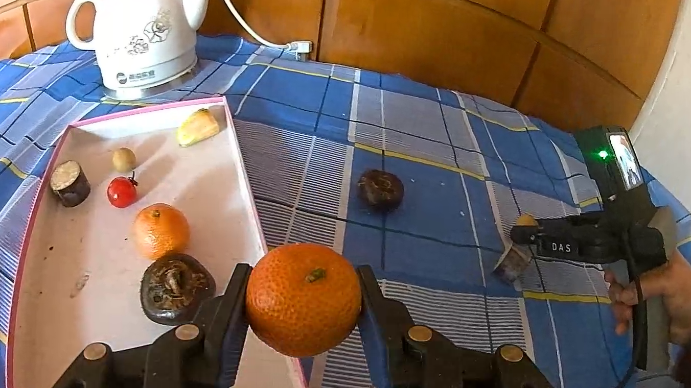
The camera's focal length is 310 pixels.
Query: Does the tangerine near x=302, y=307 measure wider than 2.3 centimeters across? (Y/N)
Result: Y
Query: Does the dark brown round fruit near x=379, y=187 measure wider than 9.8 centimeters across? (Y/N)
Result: N
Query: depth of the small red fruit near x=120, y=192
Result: 22.9 centimeters
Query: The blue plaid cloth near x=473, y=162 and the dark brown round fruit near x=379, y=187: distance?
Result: 17.2 centimeters
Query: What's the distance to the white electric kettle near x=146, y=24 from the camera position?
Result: 31.6 centimeters
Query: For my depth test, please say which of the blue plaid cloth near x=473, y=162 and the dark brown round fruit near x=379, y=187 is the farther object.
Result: the blue plaid cloth
